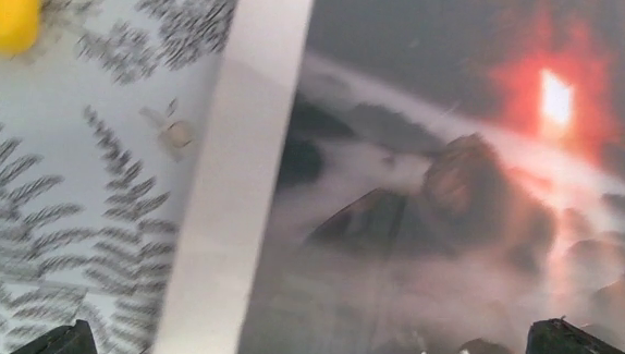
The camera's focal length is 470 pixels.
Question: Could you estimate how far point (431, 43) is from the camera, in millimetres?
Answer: Around 189 mm.

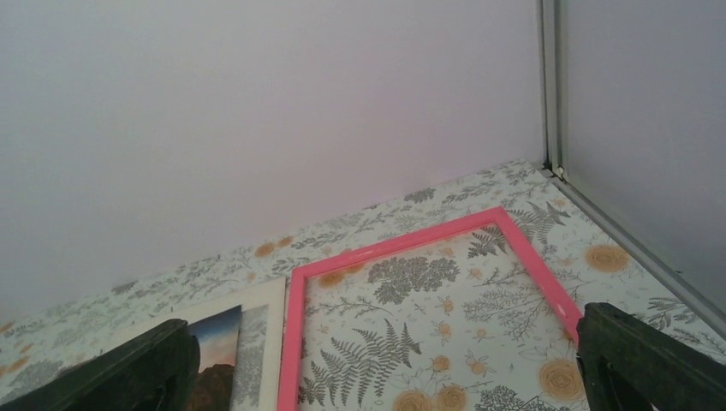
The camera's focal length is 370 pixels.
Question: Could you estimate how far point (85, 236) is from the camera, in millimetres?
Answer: Around 663 mm.

